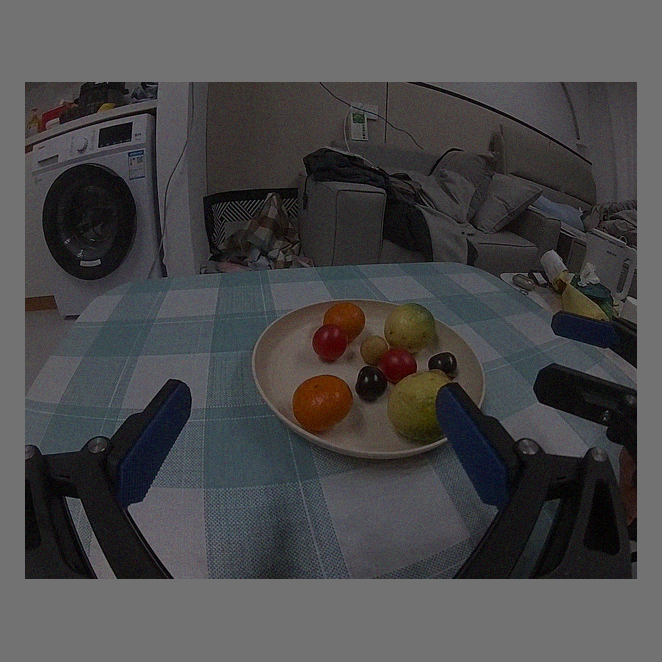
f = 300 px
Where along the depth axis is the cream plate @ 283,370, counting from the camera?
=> 25.1 cm
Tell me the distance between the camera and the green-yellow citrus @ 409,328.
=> 25.6 cm
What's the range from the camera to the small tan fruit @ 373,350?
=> 25.4 cm
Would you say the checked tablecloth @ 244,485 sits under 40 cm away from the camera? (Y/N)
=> Y
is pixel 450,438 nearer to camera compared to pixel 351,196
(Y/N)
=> Y
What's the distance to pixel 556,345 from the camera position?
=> 31.0 cm
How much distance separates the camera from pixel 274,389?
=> 22.8 cm
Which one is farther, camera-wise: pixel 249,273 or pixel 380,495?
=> pixel 249,273
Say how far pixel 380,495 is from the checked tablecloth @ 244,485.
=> 8.4 cm
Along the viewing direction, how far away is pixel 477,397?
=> 20.6 cm
